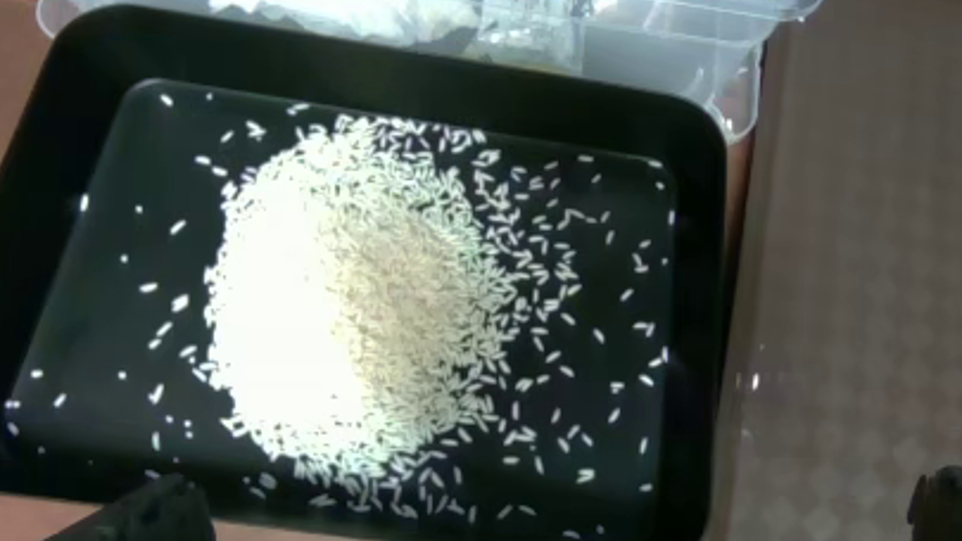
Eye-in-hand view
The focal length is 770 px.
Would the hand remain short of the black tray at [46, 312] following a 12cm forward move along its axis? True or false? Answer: true
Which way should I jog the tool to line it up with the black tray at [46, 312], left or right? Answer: left
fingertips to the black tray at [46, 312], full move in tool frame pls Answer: left: 20.1cm, down: 8.6cm, forward: 18.8cm
